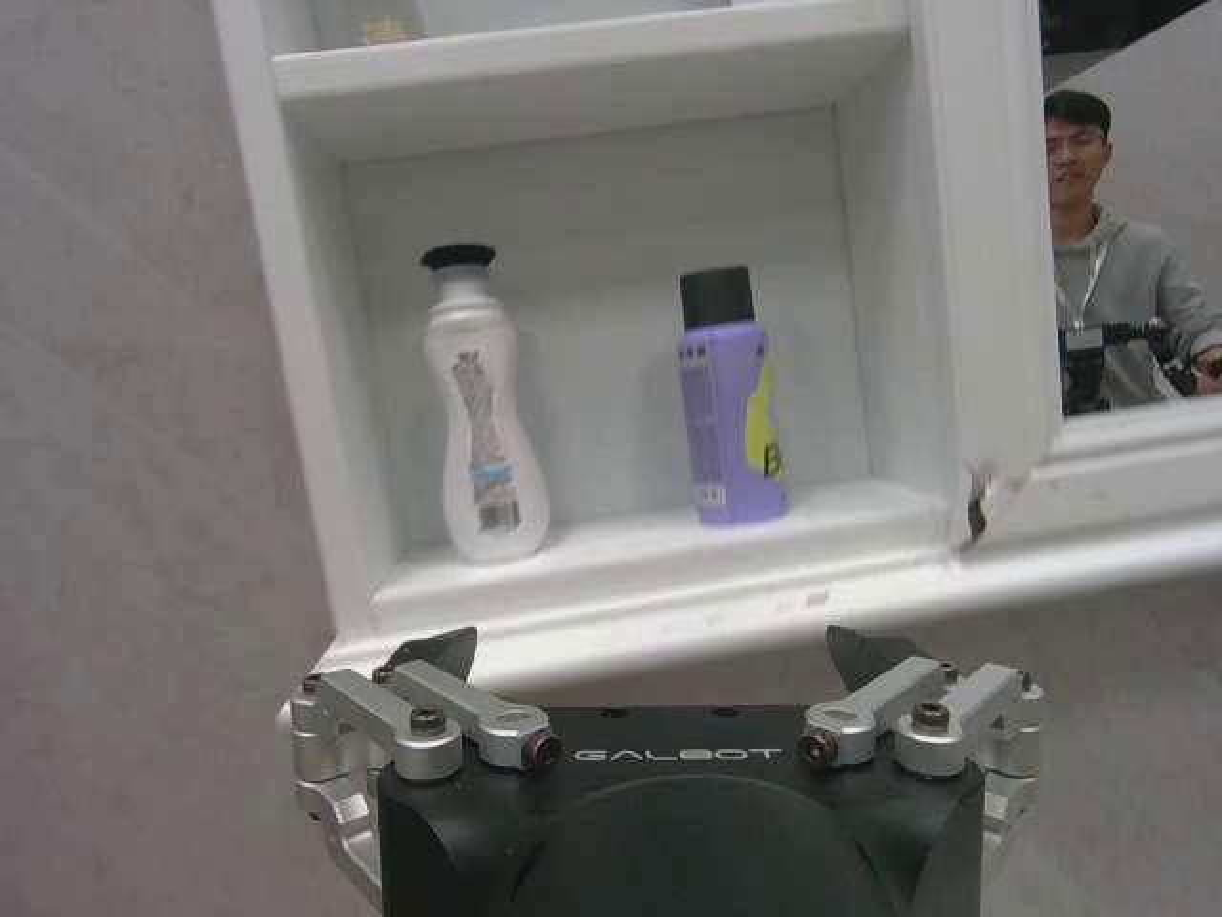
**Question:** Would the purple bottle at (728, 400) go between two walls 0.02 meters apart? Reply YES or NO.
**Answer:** NO

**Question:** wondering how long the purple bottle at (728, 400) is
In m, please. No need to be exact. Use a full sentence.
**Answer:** In the real world, the longest dimension of the purple bottle at (728, 400) is about 0.12 meters.

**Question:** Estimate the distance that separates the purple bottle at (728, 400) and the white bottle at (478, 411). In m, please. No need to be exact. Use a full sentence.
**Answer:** distance from the purple bottle at (728, 400) to the white bottle at (478, 411) is roughly 0.11 meters

